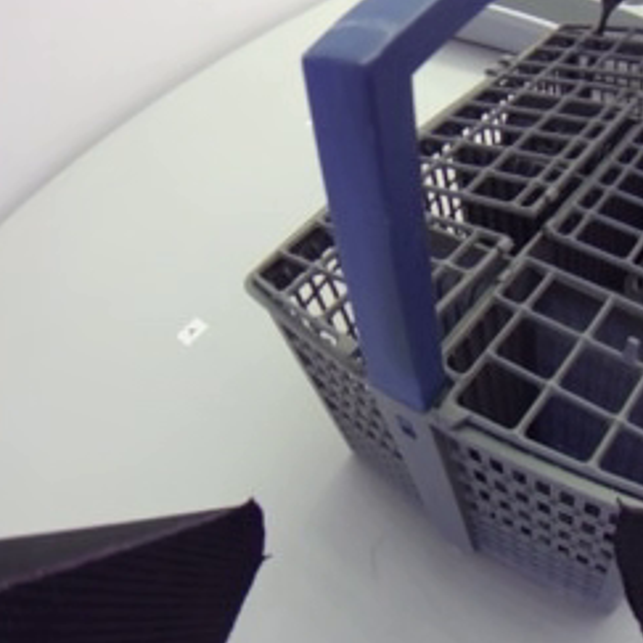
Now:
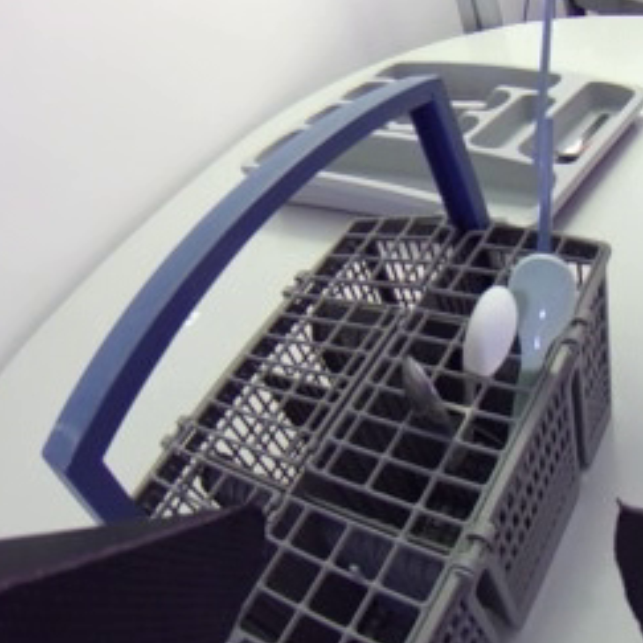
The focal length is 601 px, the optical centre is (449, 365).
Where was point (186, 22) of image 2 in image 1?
out of view
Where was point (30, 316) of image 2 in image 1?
[123, 105]
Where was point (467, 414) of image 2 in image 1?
out of view
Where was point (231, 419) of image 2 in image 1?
[439, 171]
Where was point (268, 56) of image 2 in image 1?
out of view
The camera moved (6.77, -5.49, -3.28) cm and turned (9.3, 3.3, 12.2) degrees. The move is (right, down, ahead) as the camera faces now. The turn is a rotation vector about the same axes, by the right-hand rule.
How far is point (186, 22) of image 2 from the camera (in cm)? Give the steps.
Match in image 1: out of view, so can't triangulate
Depth ~ 69.8 cm
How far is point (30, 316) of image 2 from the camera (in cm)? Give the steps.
Match in image 1: (123, 105)
Lens distortion: too large to triangulate
Depth ~ 61.1 cm
